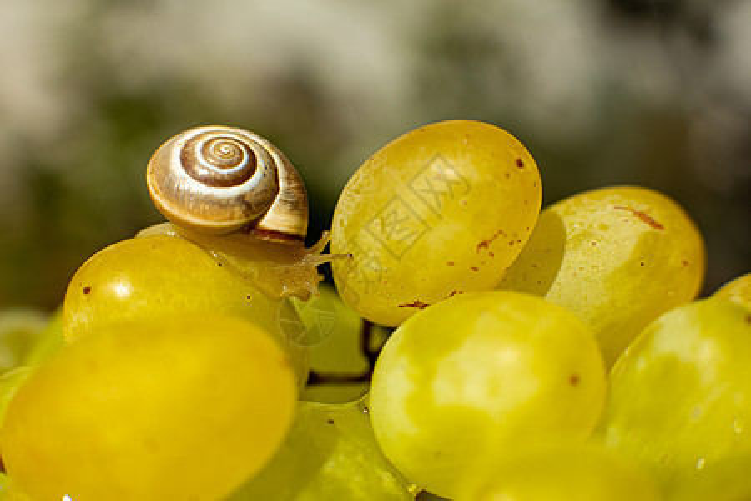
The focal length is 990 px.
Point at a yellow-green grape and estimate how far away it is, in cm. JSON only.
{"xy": [167, 291], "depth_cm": 8.0}
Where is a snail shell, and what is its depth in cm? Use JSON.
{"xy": [227, 184], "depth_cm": 9.2}
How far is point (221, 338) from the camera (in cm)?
6.8
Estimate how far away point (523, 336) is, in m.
0.070
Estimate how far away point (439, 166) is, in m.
0.081
